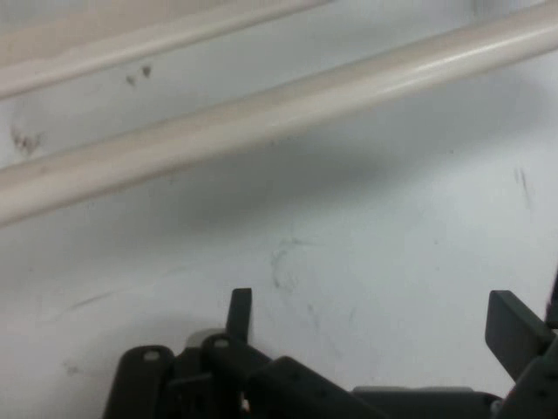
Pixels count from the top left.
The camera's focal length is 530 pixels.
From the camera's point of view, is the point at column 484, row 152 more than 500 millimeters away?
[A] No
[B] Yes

A

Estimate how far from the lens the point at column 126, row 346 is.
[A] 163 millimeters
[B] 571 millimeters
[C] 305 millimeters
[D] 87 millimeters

C

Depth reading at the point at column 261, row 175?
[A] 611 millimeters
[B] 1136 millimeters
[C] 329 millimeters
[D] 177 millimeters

C

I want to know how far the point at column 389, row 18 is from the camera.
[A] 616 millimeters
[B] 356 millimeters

B

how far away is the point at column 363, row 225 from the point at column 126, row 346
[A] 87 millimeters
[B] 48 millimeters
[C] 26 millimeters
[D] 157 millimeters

D

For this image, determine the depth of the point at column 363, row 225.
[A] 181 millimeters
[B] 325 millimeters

B

